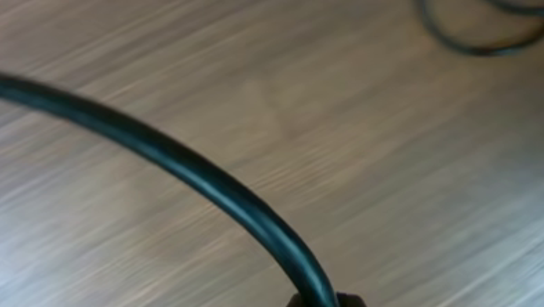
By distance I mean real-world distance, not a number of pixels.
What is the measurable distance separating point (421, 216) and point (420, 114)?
0.08m

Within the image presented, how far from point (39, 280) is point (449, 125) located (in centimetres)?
31.1

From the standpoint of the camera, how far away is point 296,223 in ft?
1.07

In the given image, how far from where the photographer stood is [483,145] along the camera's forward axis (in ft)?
1.09

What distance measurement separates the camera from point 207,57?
1.081 feet

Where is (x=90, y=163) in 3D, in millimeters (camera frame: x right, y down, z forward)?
(-123, 7, 324)

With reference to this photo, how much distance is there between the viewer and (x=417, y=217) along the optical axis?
0.33 meters

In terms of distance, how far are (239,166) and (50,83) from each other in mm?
140

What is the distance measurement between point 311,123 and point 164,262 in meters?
0.14

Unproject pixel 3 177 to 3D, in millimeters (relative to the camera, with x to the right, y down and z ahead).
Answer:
(-177, 16, 323)

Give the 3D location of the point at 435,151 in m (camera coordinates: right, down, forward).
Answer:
(0.126, -0.002, 0.332)

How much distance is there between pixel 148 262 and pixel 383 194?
0.570ft

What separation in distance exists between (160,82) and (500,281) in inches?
11.67

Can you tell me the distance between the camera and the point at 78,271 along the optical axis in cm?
32.1

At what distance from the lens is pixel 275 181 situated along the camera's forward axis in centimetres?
32.8

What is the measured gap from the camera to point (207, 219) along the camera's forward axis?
0.33 metres

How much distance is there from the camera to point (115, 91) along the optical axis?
32.7 centimetres

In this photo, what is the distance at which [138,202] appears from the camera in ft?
1.06
